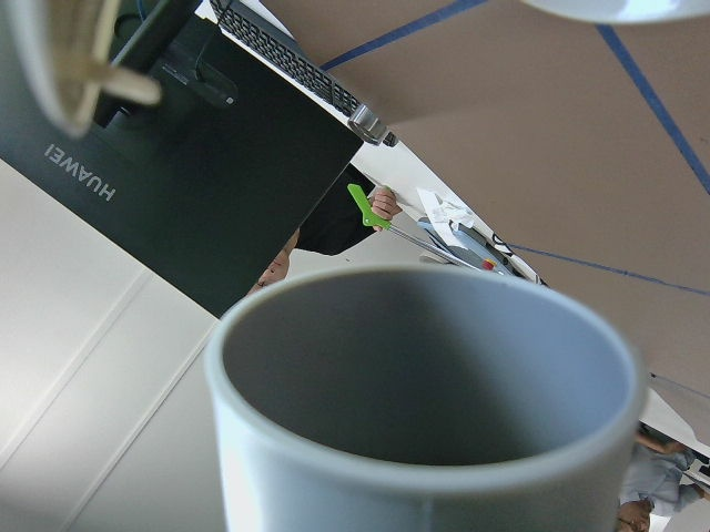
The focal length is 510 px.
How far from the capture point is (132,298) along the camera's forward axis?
2.397 meters

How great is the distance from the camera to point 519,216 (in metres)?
0.687

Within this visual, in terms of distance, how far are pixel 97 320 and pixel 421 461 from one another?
252.1cm

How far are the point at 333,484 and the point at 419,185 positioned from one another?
3.816 feet

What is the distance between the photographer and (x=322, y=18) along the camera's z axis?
54.6 cm

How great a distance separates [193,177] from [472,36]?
41.8cm

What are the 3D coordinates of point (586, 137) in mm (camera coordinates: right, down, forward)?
(195, -107, 436)

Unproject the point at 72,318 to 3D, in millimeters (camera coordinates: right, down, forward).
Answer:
(-1280, 246, 2312)

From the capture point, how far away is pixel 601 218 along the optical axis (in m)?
0.548

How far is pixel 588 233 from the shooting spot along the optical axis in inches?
23.63

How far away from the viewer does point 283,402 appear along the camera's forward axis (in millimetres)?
132

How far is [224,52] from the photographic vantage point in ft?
2.302

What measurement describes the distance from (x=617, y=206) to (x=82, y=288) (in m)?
2.347

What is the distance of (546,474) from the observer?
78mm

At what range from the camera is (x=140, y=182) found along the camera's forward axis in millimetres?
677

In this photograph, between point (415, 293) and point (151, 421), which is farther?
point (151, 421)

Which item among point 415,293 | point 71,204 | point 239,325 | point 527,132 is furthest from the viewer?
point 71,204

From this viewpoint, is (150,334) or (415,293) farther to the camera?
(150,334)

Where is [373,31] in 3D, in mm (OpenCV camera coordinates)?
(17, -230, 506)

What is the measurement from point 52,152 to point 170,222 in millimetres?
177

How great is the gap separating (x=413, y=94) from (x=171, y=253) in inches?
14.48

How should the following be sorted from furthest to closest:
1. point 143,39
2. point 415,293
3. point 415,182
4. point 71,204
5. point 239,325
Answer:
point 415,182 → point 71,204 → point 143,39 → point 415,293 → point 239,325

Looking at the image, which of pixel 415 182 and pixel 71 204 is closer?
pixel 71 204
